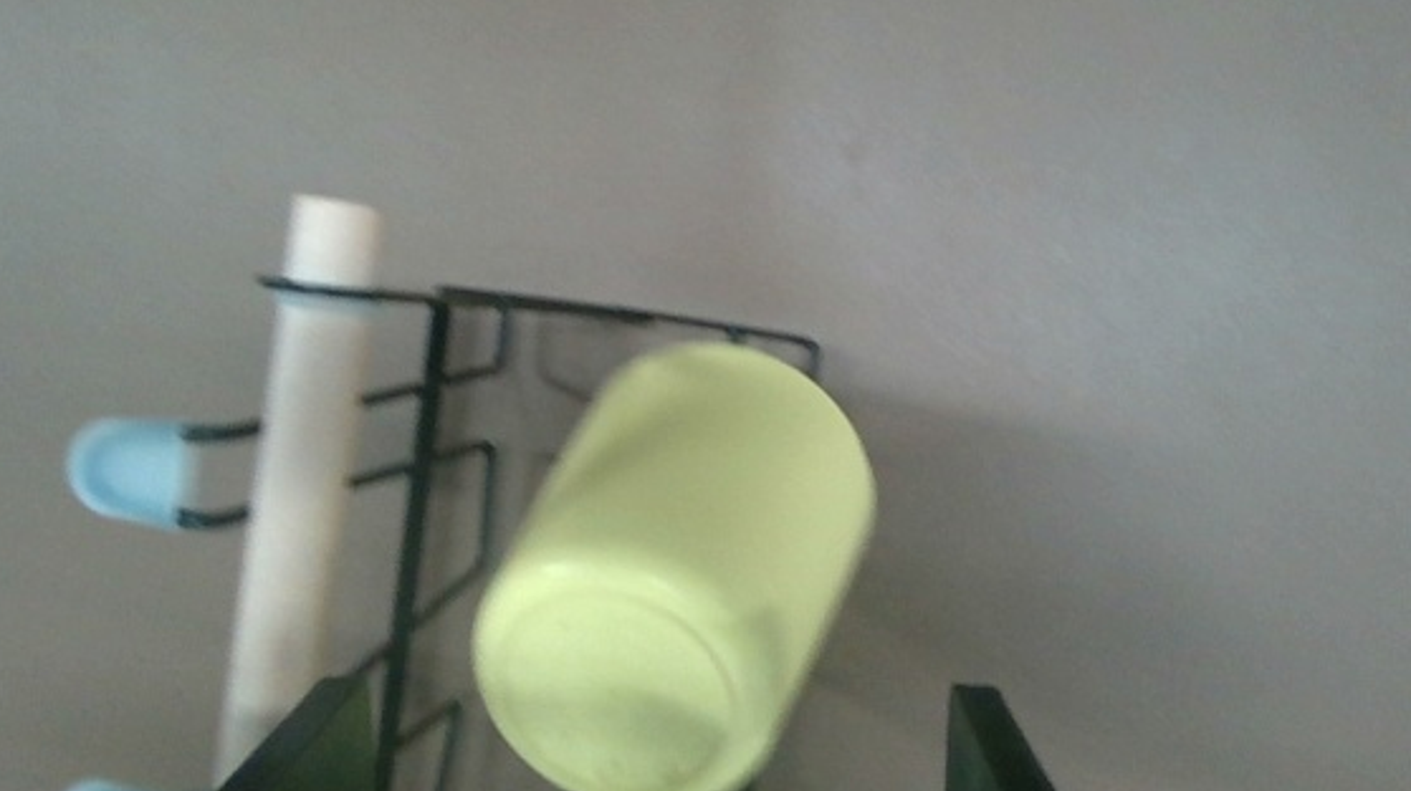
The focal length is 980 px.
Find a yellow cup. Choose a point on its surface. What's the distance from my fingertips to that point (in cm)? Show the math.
Where the fingertips would meet: at (670, 706), depth ≈ 16.4 cm
Yellow cup: at (676, 574), depth ≈ 15.3 cm
Ahead = object depth - fingertip depth = 15.3 - 16.4 = -1.1 cm
Right of the fingertips ≈ 0.2 cm
Down from the fingertips ≈ -2.5 cm
Straight-line distance = sqrt(ahead^2 + right^2 + down^2) = sqrt((-1.1)^2 + 0.2^2 + (-2.5)^2) = 2.7 cm
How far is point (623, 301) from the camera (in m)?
0.33
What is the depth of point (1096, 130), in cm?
29.8
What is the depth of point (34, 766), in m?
0.37
